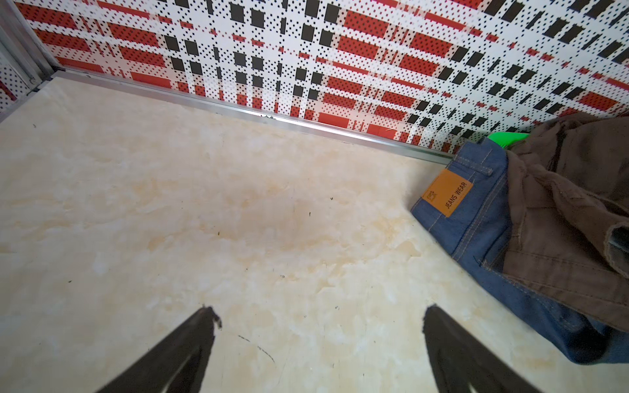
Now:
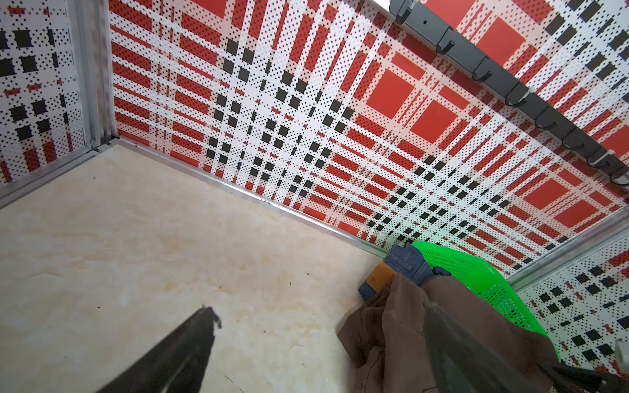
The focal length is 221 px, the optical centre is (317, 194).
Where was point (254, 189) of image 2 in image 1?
[250, 103]
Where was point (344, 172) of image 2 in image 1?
[365, 43]
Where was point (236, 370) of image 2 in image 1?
[251, 327]
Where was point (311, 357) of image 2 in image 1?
[346, 298]
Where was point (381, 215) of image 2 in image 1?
[427, 103]
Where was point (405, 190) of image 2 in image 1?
[466, 50]
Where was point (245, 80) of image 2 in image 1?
out of view
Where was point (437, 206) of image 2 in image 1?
[520, 68]
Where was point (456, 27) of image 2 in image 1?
out of view
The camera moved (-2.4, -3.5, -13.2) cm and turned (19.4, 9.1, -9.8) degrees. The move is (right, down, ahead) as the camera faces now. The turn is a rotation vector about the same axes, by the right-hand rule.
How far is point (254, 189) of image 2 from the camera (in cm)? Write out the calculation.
Match in image 1: (250, 103)
Lens distortion: small, but non-square pixels can throw off triangulation
Depth: about 60.7 cm
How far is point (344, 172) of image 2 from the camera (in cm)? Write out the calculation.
Match in image 1: (365, 43)
Lens distortion: small, but non-square pixels can throw off triangulation
Depth: about 56.7 cm
